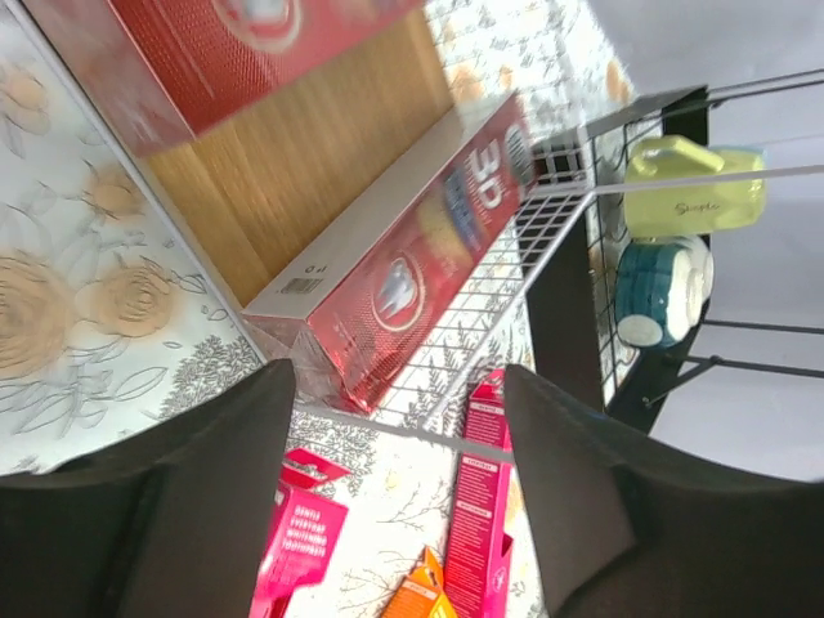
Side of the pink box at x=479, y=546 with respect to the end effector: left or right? Right.
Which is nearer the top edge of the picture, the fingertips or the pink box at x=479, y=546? The fingertips.
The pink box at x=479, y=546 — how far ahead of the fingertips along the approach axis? 1.2 cm.
